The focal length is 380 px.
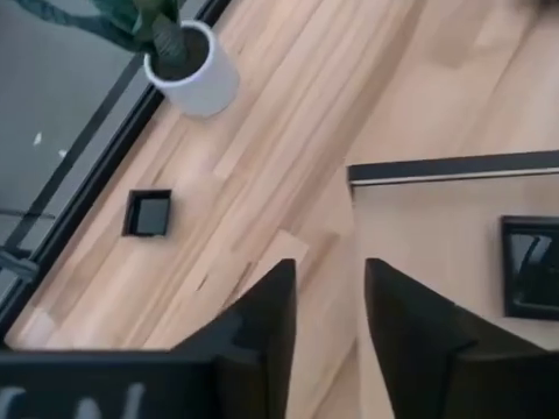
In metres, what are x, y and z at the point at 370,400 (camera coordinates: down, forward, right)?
(0.124, 0.238, 0.059)

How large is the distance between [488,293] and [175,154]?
41.0 centimetres

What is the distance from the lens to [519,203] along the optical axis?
0.246 metres

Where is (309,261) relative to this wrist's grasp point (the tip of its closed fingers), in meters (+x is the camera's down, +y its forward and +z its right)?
(0.038, 0.315, 0.018)

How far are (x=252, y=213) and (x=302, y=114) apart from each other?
0.459 feet

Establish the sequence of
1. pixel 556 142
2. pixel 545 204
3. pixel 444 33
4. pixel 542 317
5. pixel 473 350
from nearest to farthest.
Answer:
pixel 473 350 < pixel 542 317 < pixel 545 204 < pixel 556 142 < pixel 444 33

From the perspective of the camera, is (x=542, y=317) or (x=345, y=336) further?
(x=345, y=336)

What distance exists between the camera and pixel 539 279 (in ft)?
0.720

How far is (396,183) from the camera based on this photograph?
272mm

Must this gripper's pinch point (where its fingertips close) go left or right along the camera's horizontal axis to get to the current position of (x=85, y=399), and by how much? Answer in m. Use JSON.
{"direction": "left", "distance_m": 0.034}

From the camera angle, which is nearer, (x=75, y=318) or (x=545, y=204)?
(x=545, y=204)

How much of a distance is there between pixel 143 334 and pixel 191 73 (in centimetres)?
31.5

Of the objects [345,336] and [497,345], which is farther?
[345,336]

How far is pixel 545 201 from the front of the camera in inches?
9.50

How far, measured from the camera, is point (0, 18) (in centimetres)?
210.4

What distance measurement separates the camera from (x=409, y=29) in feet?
1.536

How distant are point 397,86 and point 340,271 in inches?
9.22

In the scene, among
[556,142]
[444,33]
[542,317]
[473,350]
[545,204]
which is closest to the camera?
[473,350]

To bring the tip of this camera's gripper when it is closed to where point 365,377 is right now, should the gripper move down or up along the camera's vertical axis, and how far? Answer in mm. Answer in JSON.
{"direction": "down", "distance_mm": 90}

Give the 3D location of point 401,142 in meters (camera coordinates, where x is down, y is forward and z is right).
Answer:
(-0.078, 0.432, 0.142)

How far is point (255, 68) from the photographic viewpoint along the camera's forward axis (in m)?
0.515

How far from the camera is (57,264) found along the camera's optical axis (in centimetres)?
51.5

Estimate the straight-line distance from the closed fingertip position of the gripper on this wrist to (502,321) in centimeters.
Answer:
18.2

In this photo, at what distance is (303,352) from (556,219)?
0.270 m

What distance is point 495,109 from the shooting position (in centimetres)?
41.2

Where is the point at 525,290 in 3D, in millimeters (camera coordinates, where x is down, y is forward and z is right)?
(49, 219, 149)

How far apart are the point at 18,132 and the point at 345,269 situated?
1962 mm
